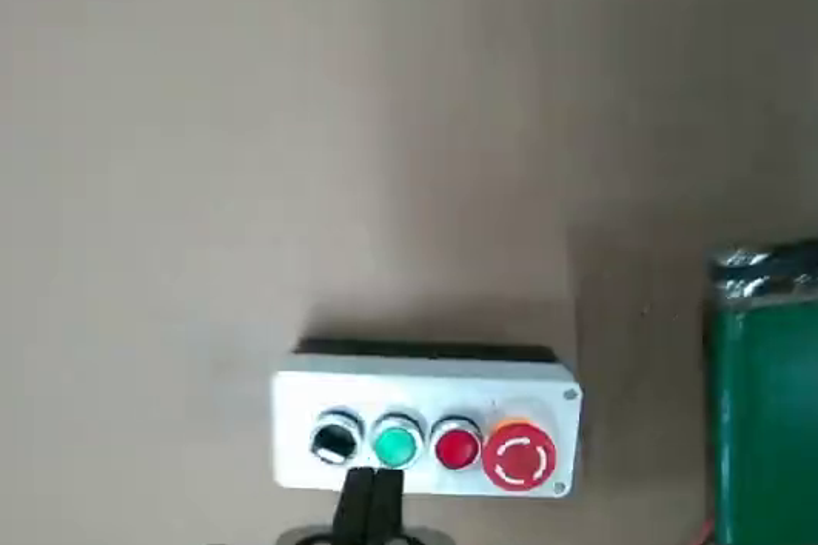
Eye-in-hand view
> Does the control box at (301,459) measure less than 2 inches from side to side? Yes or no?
No.
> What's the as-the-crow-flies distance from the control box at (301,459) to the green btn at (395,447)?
Around 2.2 inches, point to point.
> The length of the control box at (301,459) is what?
Approximately 6.8 inches.
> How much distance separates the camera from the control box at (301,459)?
Roughly 13.3 inches.
